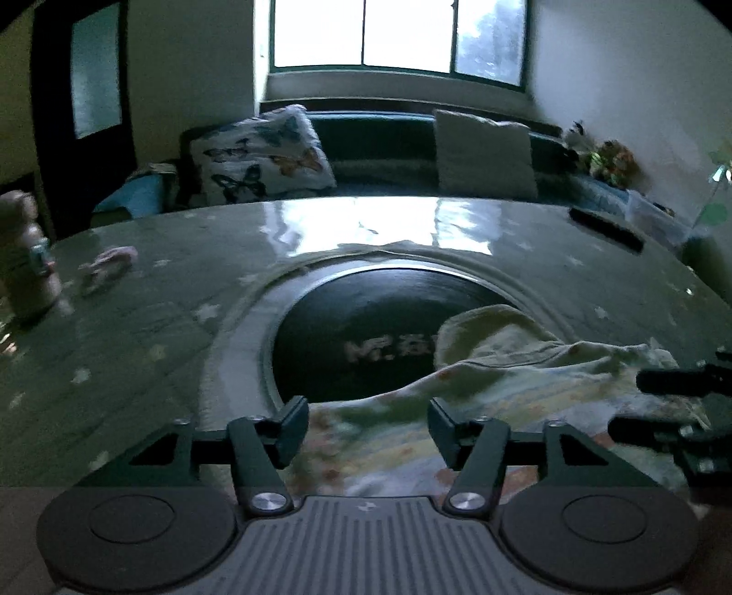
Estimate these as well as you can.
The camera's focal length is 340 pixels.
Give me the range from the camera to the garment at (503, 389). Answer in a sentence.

Looking through the camera, the garment at (503, 389) is about 20.1 centimetres away.

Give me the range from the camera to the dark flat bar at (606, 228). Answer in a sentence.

Looking through the camera, the dark flat bar at (606, 228) is about 49.8 centimetres away.

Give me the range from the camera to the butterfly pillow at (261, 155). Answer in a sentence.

Looking through the camera, the butterfly pillow at (261, 155) is about 136.7 centimetres away.

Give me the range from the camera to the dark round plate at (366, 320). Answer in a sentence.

Looking through the camera, the dark round plate at (366, 320) is about 28.1 centimetres away.

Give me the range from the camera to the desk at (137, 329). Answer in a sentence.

Looking through the camera, the desk at (137, 329) is about 25.6 centimetres away.

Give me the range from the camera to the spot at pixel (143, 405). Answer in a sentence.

Looking through the camera, the spot at pixel (143, 405) is about 19.5 centimetres away.

